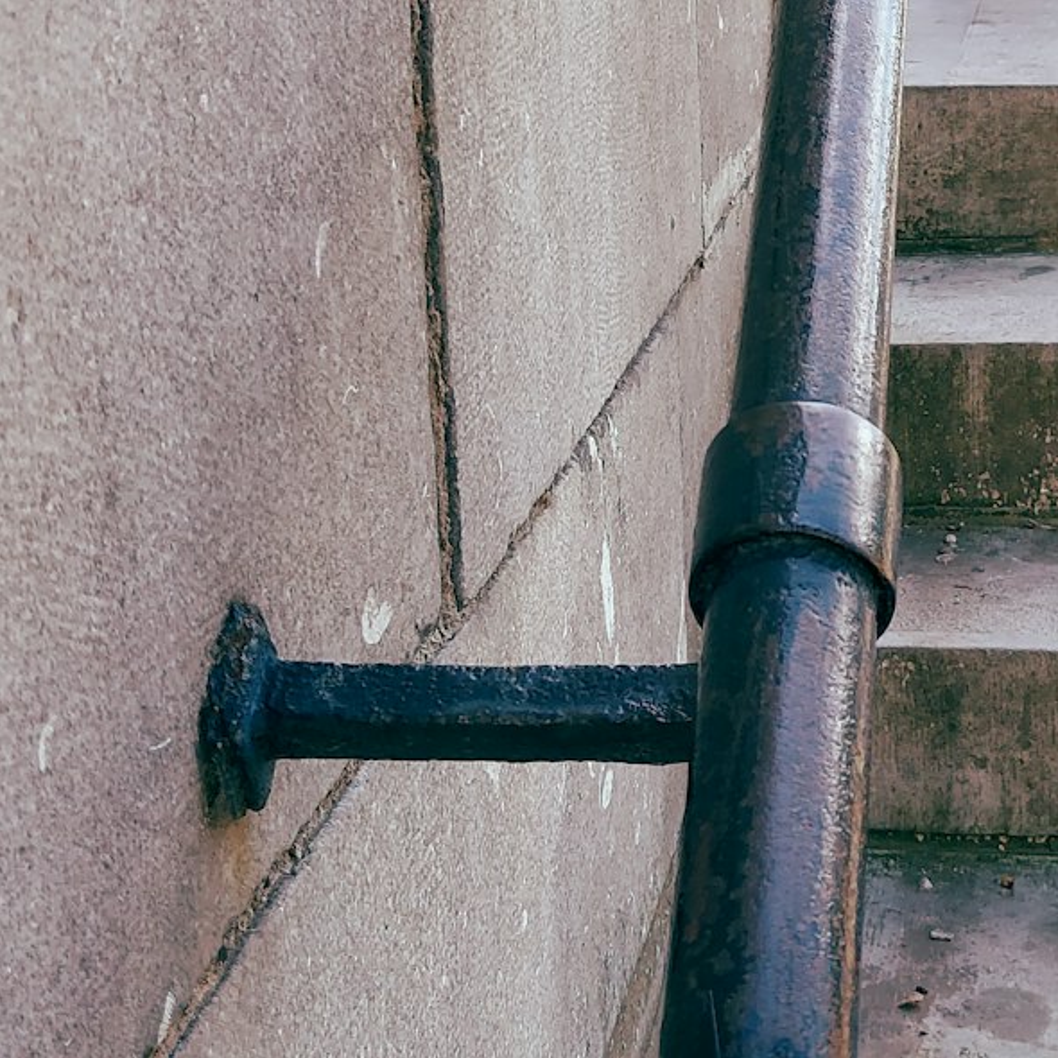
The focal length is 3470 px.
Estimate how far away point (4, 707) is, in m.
0.77
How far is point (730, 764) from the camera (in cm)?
76.9
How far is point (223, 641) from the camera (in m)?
0.88
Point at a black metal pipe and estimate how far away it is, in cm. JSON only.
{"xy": [422, 712], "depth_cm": 87.6}
